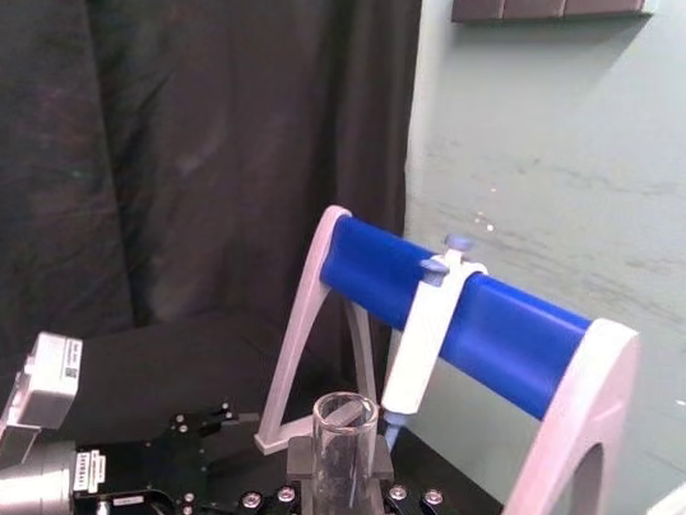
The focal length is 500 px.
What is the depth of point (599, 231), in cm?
65.8
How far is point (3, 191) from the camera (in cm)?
62.6
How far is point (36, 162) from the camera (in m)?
0.63
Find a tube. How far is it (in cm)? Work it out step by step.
Location: (346, 416)
Endpoints: (312, 473), (370, 474)
Apparent span = √((370 - 312)² + (474 - 473)²) = 58 px
Actual span ≈ 1.6 cm
Depth = focal length × actual span / apparent span = 500 × 1.6 / 58 = 13.8 cm
